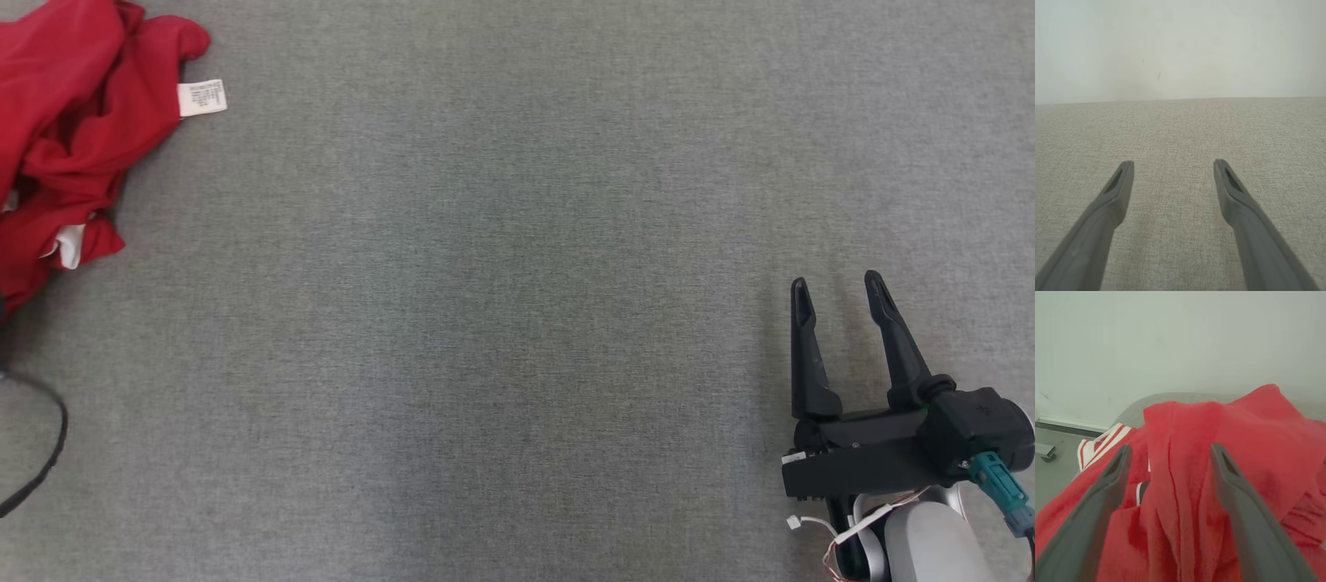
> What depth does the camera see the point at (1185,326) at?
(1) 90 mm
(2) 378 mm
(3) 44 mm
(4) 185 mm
2
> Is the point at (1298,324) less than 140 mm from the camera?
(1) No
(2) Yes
1
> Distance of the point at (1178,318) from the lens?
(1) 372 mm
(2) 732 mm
1
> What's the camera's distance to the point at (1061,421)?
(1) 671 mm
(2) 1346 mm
1
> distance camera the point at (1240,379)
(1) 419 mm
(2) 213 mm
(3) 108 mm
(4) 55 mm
1
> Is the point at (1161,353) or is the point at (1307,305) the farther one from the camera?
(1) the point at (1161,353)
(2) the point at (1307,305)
1
